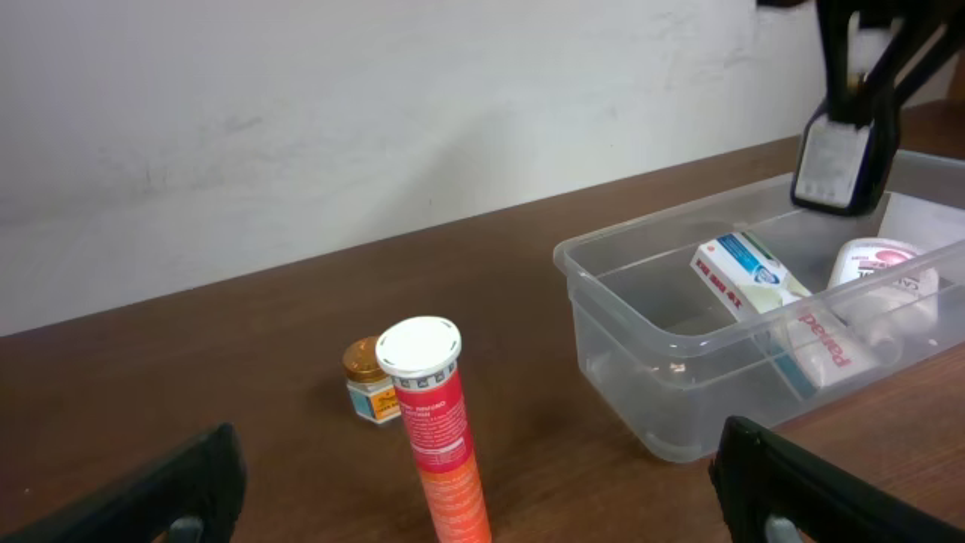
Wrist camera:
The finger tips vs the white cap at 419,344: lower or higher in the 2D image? Lower
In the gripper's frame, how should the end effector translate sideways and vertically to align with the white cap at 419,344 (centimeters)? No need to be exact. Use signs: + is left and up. (2, -3)
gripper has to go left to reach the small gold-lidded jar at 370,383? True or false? True
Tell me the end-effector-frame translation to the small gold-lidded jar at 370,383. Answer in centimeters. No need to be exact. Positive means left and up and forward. (8, -14, 19)
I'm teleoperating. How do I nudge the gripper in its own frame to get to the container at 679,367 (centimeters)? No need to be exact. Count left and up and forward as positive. (-10, -8, 13)
